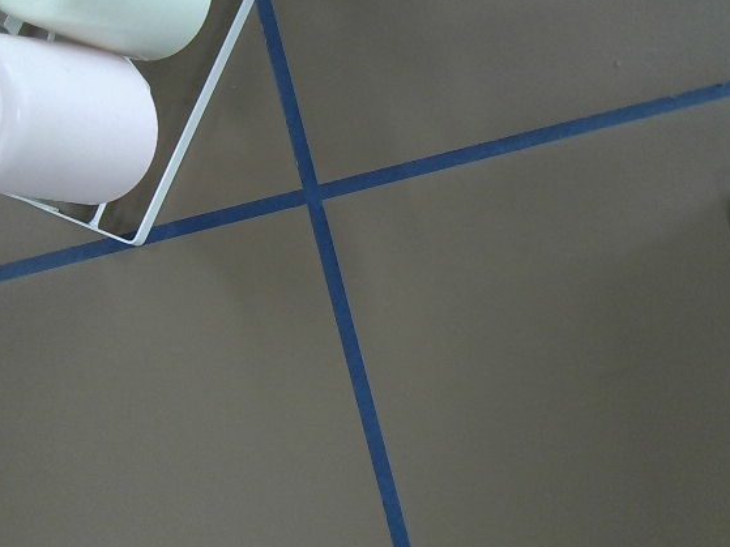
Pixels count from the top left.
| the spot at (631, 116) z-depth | 386 mm |
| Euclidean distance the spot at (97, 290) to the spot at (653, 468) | 358 mm |
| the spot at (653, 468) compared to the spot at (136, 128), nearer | the spot at (136, 128) |
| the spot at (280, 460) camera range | 370 mm |
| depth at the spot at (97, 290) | 374 mm |
